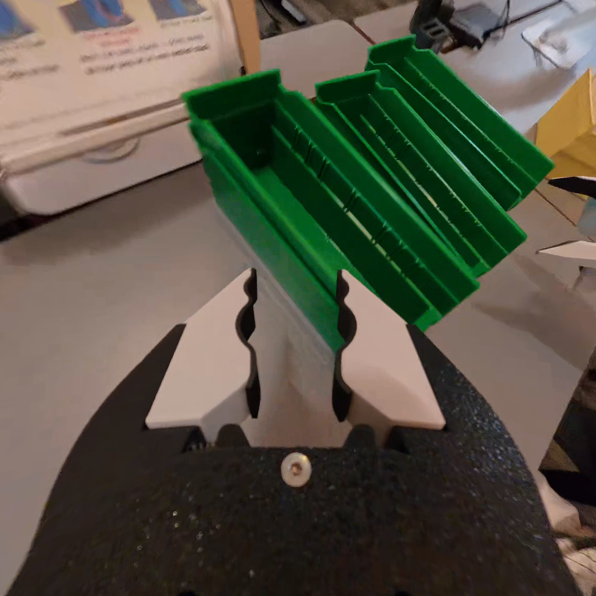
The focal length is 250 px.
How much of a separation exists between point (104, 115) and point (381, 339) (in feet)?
0.916

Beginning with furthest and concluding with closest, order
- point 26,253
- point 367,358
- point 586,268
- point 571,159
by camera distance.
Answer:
point 571,159
point 26,253
point 586,268
point 367,358

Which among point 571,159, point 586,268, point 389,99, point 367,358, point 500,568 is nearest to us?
point 500,568

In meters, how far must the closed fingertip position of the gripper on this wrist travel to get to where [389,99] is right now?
0.323

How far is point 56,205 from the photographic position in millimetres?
283

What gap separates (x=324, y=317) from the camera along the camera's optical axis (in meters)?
0.242

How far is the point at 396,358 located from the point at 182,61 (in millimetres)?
303

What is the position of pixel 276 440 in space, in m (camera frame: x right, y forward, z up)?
(-0.021, 0.252, -0.144)

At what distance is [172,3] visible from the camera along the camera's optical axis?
0.677ft

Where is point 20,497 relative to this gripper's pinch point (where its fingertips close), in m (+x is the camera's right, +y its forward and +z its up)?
(-0.224, 0.049, -0.175)

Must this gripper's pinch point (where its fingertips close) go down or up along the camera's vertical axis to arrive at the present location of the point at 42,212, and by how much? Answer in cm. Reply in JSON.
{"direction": "up", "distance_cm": 8.1}

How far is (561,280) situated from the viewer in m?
0.410

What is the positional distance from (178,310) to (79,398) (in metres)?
0.115

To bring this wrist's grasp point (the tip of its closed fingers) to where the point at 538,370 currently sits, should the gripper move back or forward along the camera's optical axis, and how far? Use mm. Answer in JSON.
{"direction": "forward", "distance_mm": 188}

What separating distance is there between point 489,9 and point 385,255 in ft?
3.366

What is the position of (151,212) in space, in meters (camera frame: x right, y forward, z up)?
(-0.181, 0.308, 0.106)

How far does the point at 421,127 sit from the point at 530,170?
0.597ft

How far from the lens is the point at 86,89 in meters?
0.196

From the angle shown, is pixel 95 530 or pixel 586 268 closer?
pixel 95 530

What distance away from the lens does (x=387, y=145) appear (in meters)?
0.354

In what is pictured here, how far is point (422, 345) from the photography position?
84 millimetres

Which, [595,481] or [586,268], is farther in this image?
[595,481]

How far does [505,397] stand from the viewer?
12.51 inches

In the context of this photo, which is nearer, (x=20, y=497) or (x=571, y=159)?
(x=20, y=497)

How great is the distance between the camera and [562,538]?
309 mm

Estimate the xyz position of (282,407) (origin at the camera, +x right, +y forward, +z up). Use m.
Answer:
(-0.017, 0.263, -0.115)

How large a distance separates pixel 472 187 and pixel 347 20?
8.412 feet
